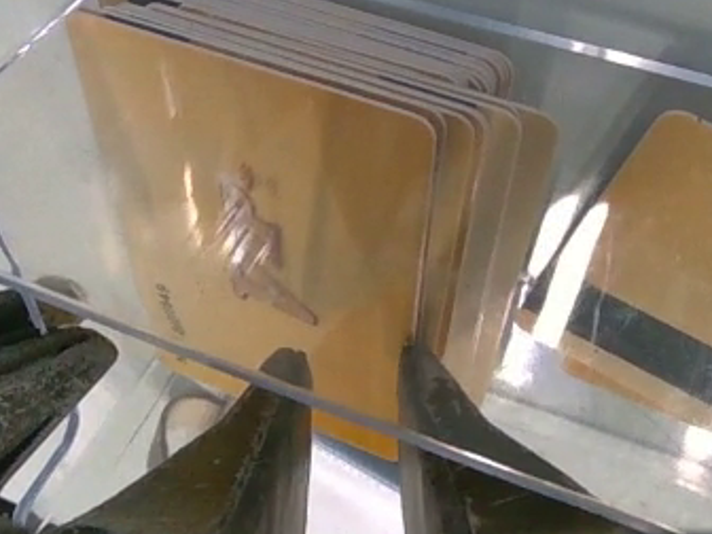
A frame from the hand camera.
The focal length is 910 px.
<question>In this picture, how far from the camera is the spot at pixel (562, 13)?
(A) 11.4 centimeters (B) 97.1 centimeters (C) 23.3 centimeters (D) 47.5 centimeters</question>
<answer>A</answer>
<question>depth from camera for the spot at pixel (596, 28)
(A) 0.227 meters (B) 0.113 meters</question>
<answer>B</answer>
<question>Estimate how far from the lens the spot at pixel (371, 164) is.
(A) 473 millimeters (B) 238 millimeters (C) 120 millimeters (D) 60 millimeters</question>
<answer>C</answer>
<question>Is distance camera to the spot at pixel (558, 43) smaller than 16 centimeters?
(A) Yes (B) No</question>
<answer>A</answer>
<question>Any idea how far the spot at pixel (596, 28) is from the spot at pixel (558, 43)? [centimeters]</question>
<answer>0.6 centimeters</answer>
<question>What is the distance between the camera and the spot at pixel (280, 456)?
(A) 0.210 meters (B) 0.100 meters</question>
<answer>B</answer>
